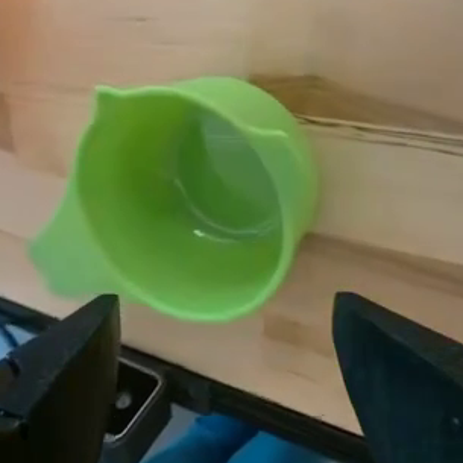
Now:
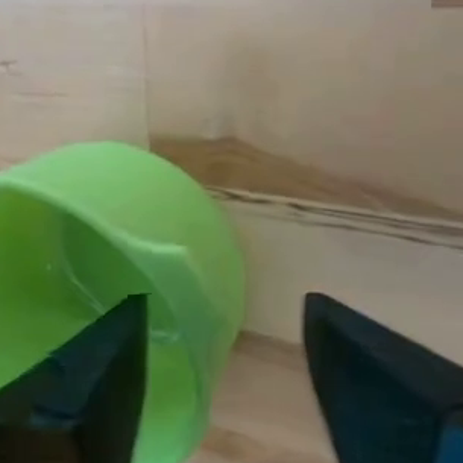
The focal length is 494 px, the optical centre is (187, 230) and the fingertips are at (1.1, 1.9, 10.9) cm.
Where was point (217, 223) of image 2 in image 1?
[302, 139]
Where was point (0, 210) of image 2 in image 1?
[140, 123]
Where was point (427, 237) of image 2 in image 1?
[459, 150]
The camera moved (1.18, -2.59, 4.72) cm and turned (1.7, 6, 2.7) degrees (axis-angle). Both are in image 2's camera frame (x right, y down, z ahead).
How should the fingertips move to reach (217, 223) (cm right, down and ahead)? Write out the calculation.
In image 1: (302, 139)
Lens distortion: small
Corrected for the turn = (302, 139) rotated by (-1.7, -6, -2.7) degrees = (244, 152)
Parallax in y = 152 − 223 = -71 px
Pixels from centre = 152 − 230 = -78 px
Depth = (focal length × move down − pixels from centre × move ahead) ÷ parallax = (494 × (-2.59) − (-78) × 4.72) ÷ (-71) = (-1279.46 − (-368.16)) ÷ (-71) = -911.3 ÷ (-71) = 12.8 cm
Right of the camera = (x − centre x) × depth ÷ focal length = (217 − 187) × 12.8 ÷ 494 = 0.8 cm
Down from the camera = (y − centre y) × depth ÷ focal length = (223 − 230) × 12.8 ÷ 494 = -0.2 cm
Offset = (right, down, depth) − fingertips = (0.8, -0.2, 12.8) − (1.1, 1.9, 10.9) = (-0.3, -2.1, 1.9) cm
Is that point where the fingertips would close? no
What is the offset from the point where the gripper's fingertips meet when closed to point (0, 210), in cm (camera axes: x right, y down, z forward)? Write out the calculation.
In image 1: (140, 123)
Lens distortion: small
Corrected for the turn = (140, 123) rotated by (-1.7, -6, -2.7) degrees = (83, 140)
Parallax in x = 83 − 0 = 83 px
Pixels from centre = 83 − 187 = -104 px
Depth = (focal length × move right − pixels from centre × move ahead) ÷ parallax = (494 × 1.18 − (-104) × 4.72) ÷ 83 = (582.92 − (-490.88)) ÷ 83 = 1073.8 ÷ 83 = 12.9 cm
Right of the camera = (x − centre x) × depth ÷ focal length = (0 − 187) × 12.9 ÷ 494 = -4.9 cm
Down from the camera = (y − centre y) × depth ÷ focal length = (210 − 230) × 12.9 ÷ 494 = -0.5 cm
Offset = (right, down, depth) − fingertips = (-4.9, -0.5, 12.9) − (1.1, 1.9, 10.9) = (-6.0, -2.4, 2.0) cm
Is that point where the fingertips would close? no
